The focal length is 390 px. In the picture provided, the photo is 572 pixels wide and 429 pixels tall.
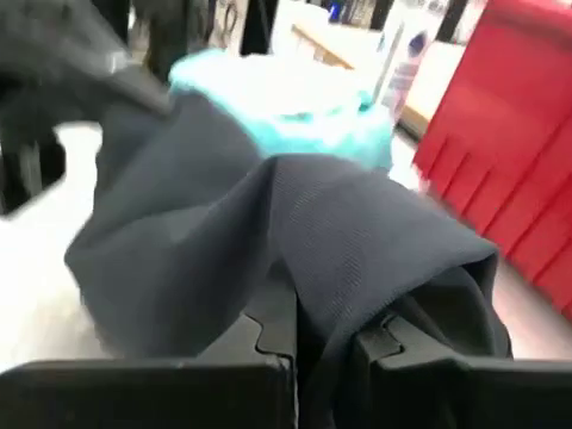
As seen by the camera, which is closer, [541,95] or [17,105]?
[17,105]

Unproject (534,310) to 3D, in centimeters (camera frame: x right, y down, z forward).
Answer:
(21.7, 8.4, 34.5)

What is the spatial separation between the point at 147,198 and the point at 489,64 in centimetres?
36.3

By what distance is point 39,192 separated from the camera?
0.225m

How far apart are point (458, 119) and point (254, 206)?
1.223 ft

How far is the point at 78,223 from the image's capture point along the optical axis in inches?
11.76

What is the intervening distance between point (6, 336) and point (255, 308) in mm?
214

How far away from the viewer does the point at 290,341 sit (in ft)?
0.208

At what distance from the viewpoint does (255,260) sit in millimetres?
110

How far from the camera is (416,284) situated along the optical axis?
7.5cm

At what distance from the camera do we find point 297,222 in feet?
0.306

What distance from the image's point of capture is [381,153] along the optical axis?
48.8 cm

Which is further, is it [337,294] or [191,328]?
[191,328]

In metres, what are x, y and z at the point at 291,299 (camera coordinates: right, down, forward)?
(0.001, 0.018, 0.080)

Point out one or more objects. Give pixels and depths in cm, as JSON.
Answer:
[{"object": "black garment", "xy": [278, 238], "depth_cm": 9.6}]

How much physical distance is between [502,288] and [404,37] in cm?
36.2

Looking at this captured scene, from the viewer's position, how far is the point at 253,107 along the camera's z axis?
388 millimetres

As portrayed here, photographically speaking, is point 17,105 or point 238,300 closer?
point 238,300
